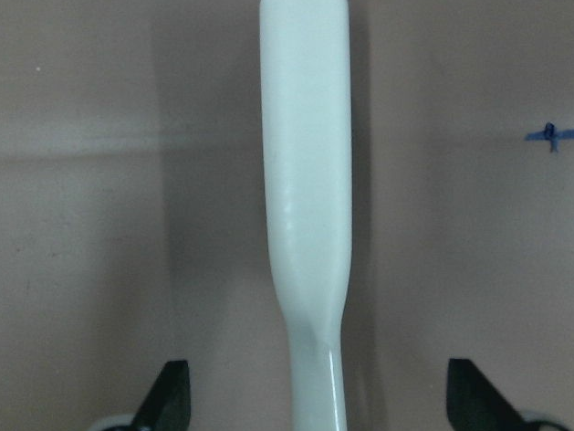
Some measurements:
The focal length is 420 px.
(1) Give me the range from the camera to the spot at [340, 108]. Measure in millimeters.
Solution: Roughly 183 mm.
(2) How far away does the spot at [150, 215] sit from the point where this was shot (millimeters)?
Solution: Roughly 236 mm.
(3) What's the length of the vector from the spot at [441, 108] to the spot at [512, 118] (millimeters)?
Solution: Roughly 43 mm.
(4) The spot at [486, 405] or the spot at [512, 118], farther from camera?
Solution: The spot at [512, 118].
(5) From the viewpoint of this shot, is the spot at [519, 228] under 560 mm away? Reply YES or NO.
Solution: YES.
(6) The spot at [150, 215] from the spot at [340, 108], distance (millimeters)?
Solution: Roughly 122 mm.
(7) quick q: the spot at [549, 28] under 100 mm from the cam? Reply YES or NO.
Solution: NO.
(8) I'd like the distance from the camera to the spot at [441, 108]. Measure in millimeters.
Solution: Roughly 241 mm.
